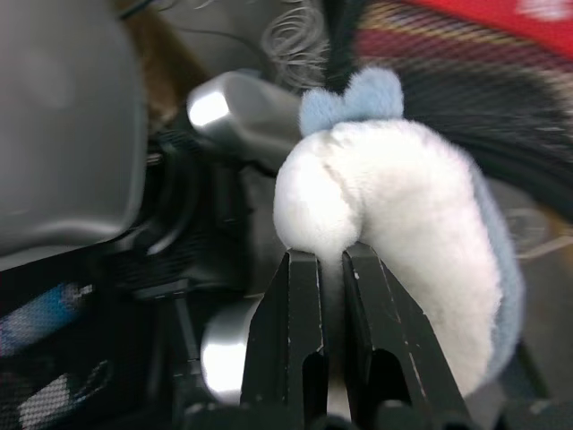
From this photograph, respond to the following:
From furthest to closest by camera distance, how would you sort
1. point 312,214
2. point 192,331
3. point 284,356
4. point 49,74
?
1. point 192,331
2. point 49,74
3. point 312,214
4. point 284,356

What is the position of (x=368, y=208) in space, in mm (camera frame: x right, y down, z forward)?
(24, -2, 99)

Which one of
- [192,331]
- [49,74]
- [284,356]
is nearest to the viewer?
[284,356]

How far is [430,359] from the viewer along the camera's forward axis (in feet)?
0.200

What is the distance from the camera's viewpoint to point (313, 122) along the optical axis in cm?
11.7

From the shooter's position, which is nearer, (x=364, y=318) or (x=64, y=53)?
(x=364, y=318)

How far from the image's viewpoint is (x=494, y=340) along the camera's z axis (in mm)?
94

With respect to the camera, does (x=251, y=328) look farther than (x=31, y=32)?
No

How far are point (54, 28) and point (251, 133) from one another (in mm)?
238

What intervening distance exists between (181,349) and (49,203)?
16.1cm

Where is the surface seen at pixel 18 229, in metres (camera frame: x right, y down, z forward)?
(-0.099, 0.006, 0.131)

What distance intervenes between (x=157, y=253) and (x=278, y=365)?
0.686ft

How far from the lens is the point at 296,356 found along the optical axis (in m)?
0.061

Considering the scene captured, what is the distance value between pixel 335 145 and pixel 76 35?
11.5cm

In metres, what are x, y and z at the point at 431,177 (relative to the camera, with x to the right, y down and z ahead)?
(0.042, -0.010, 0.098)

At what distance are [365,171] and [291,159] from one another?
22 mm

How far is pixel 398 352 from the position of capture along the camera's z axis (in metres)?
0.062

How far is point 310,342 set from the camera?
6.3 cm

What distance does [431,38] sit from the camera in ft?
0.662

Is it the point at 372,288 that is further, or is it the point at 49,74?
the point at 49,74

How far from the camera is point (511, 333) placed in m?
0.099

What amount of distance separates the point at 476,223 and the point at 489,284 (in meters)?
0.017

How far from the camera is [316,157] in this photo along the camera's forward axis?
0.325 feet
